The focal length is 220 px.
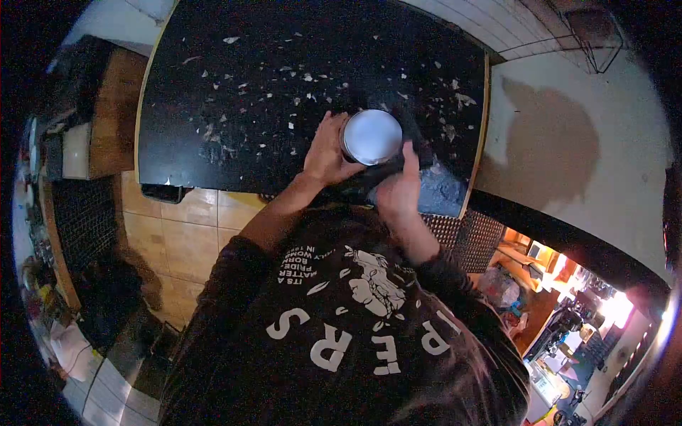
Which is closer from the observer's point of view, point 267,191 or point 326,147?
point 326,147

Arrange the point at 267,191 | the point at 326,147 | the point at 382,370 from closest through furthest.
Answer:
1. the point at 382,370
2. the point at 326,147
3. the point at 267,191

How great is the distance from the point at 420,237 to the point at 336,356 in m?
0.223

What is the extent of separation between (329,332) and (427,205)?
450mm

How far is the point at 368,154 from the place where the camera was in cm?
31.6

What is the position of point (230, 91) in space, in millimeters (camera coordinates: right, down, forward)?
(-245, -268, 357)

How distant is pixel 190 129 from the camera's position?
36.4cm

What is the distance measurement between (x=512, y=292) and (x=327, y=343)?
2229 millimetres

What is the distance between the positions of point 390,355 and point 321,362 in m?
0.060

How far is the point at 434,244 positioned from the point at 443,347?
0.603 feet

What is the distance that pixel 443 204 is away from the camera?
544 millimetres

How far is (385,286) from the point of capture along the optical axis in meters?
0.248

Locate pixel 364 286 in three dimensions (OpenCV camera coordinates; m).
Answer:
(0.020, 0.077, 0.236)

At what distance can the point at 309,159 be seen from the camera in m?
0.414

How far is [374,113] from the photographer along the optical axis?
29.8cm

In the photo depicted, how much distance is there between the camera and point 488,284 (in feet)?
5.968

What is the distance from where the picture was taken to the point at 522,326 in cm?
153.1

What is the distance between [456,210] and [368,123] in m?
0.395

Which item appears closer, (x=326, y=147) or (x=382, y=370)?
(x=382, y=370)

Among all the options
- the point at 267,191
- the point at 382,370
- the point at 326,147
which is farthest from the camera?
the point at 267,191

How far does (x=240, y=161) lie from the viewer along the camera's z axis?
1.371 ft

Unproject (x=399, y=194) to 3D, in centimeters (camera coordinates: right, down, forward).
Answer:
(7.6, -3.3, 30.5)
